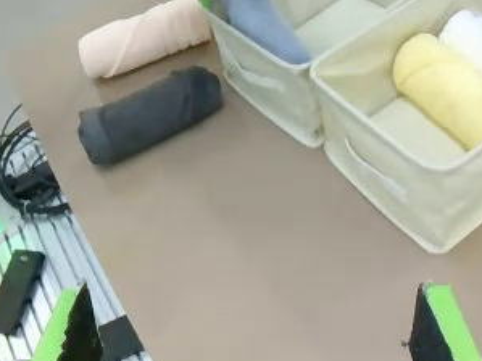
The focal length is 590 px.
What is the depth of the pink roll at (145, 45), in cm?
95.9
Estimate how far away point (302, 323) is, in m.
0.606
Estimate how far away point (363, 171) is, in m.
0.657
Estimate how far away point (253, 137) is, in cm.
79.5
